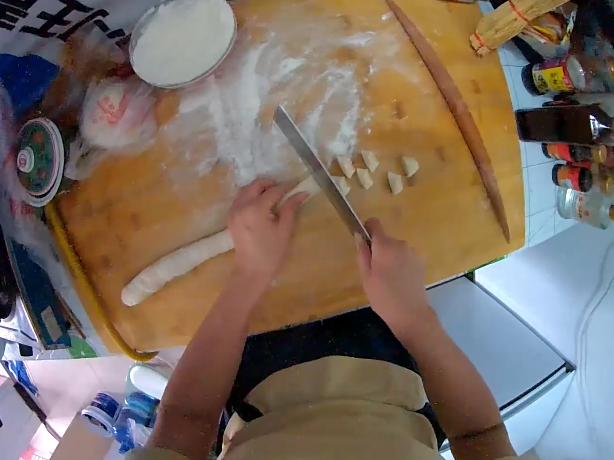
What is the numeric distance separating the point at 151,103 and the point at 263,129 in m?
0.16

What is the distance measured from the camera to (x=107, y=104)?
28.5cm

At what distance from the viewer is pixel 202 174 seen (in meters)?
0.38

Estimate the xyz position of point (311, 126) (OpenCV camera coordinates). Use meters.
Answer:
(0.007, -0.139, 0.372)

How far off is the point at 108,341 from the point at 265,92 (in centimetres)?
54.6

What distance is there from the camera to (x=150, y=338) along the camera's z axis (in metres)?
0.44

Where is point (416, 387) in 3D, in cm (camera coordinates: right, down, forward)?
(16.4, 23.1, 35.9)

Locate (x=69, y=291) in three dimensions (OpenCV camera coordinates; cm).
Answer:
(-47.4, 11.9, 42.1)

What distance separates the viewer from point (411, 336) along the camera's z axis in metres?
0.29

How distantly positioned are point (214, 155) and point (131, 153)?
126 millimetres

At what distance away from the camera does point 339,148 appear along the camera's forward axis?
0.38 m

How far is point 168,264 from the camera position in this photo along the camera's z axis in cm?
39.6

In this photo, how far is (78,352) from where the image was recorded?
0.47m

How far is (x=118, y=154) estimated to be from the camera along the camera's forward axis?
1.113 ft

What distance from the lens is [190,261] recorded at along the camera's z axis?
0.40 meters
